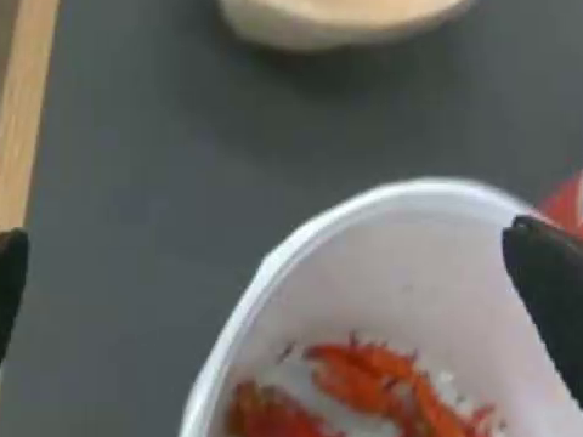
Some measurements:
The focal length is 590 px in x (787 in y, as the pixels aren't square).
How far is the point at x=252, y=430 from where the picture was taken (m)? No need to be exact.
About 0.26 meters.
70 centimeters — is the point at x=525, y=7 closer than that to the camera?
yes
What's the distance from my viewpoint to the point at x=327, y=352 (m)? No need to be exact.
That's 0.29 meters.
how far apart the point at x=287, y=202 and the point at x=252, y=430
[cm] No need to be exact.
Close to 10 centimeters.
